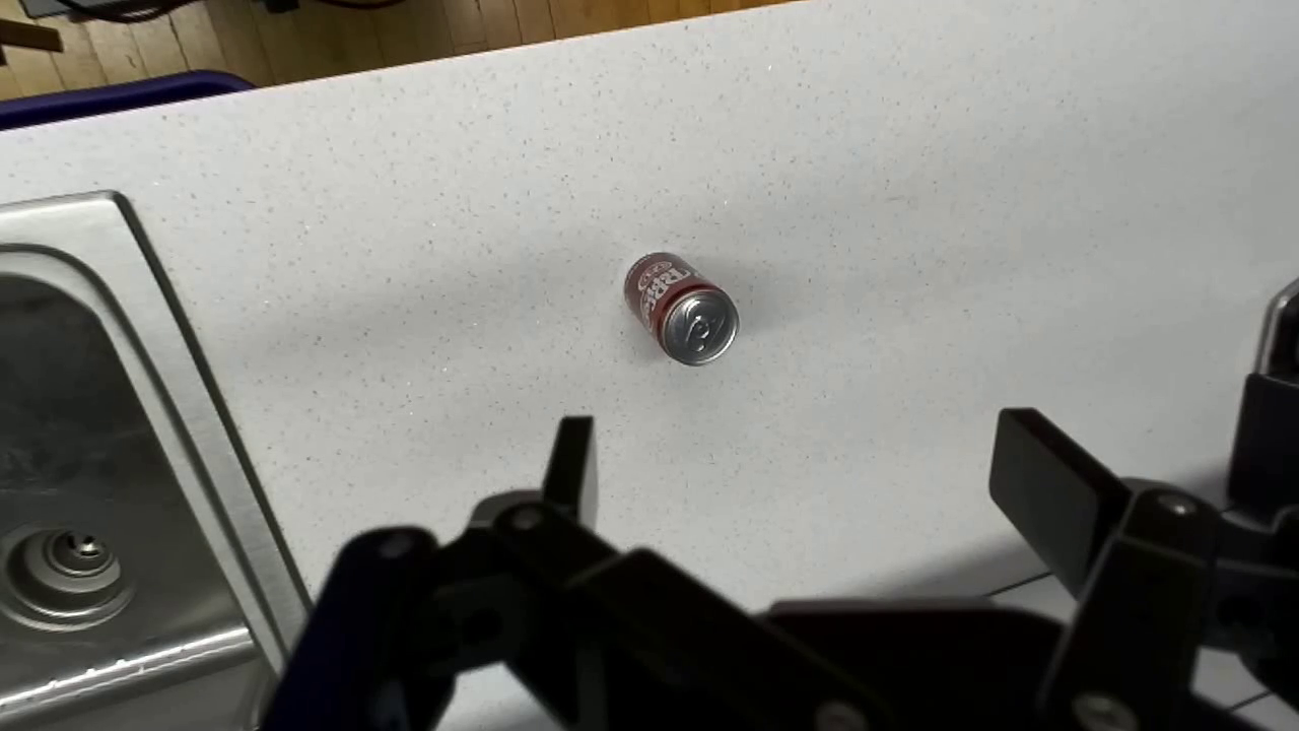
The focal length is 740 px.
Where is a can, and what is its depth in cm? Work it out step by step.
Pixel: (683, 308)
Edges: (651, 335), (707, 279)
Apparent size = √((707 − 651)² + (335 − 279)²) = 79 px
Actual size ≈ 5.3 cm
Distance from the camera = focal length × actual size / apparent size = 740 × 5.3 / 79 = 49.6 cm
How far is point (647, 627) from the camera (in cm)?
8.6
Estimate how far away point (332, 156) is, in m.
0.486
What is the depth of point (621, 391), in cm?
60.8
